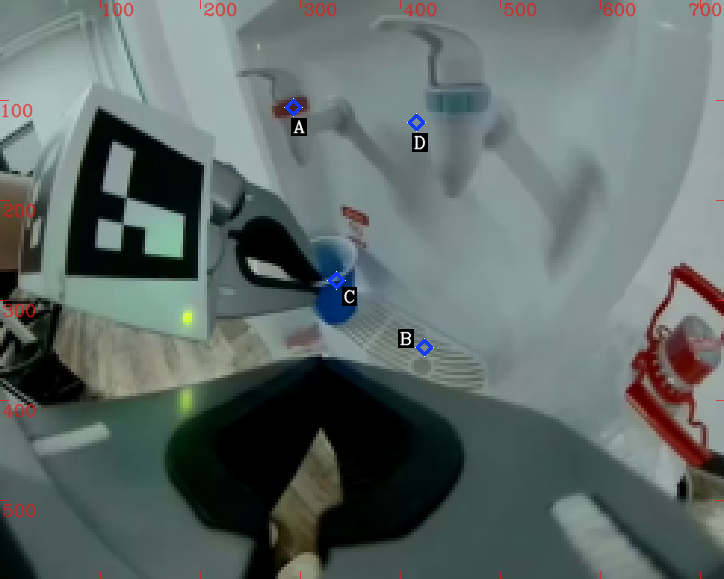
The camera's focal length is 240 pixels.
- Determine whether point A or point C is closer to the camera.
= point A
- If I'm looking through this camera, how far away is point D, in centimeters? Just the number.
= 12.8
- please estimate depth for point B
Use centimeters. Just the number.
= 25.2
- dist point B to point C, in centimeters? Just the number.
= 11.6
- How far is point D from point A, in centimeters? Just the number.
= 7.9
